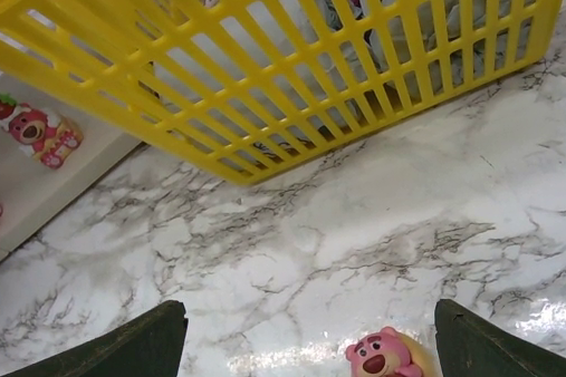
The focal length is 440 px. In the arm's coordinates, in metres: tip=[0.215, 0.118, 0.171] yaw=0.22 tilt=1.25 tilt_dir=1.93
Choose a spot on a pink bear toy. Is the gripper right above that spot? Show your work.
Pink bear toy: pixel (381, 355)
Where the gripper would land: (400, 355)
Gap right in the image ≈ -0.010 m
Gap up in the image ≈ 0.000 m
Image right, in the arm's axes = (cos(yaw), sin(yaw)) = (cos(0.22), sin(0.22)) = (0.976, 0.218)
Image up, in the arm's axes = (-sin(yaw), cos(yaw)) = (-0.218, 0.976)
Move = gap right * image right + gap up * image up = -0.010 * (0.976, 0.218) + 0.000 * (-0.218, 0.976) = (-0.010, -0.002) m
Target = tip + move = (0.215, 0.118) + (-0.010, -0.002) = (0.205, 0.116) m
Length of the move = sqrt((-0.010)^2 + (-0.002)^2) = 0.010 m
Lined up (within 0.02 m)? 0.010 < 0.02, so yes
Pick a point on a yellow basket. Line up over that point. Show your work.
Yellow basket: pixel (95, 45)
Where the gripper would land: (400, 355)
Gap right in the image ≈ -0.095 m
Gap up in the image ≈ 0.129 m
Image right, in the arm's axes = (cos(yaw), sin(yaw)) = (cos(0.22), sin(0.22)) = (0.976, 0.218)
Image up, in the arm's axes = (-sin(yaw), cos(yaw)) = (-0.218, 0.976)
Move = gap right * image right + gap up * image up = -0.095 * (0.976, 0.218) + 0.129 * (-0.218, 0.976) = (-0.121, 0.105) m
Target = tip + move = (0.215, 0.118) + (-0.121, 0.105) = (0.094, 0.223) m
Length of the move = sqrt((-0.121)^2 + 0.105^2) = 0.160 m
Lined up already (within 0.02 m)? 0.160 >= 0.02, so no
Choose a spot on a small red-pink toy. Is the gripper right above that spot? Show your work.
Small red-pink toy: pixel (48, 135)
Where the gripper would land: (400, 355)
Gap right in the image ≈ -0.327 m
Gap up in the image ≈ 0.227 m
Image right, in the arm's axes = (cos(yaw), sin(yaw)) = (cos(0.22), sin(0.22)) = (0.976, 0.218)
Image up, in the arm's axes = (-sin(yaw), cos(yaw)) = (-0.218, 0.976)
Move = gap right * image right + gap up * image up = -0.327 * (0.976, 0.218) + 0.227 * (-0.218, 0.976) = (-0.369, 0.150) m
Target = tip + move = (0.215, 0.118) + (-0.369, 0.150) = (-0.154, 0.268) m
Length of the move = sqrt((-0.369)^2 + 0.150^2) = 0.398 m
Lined up (within 0.02 m)? 0.398 >= 0.02, so no
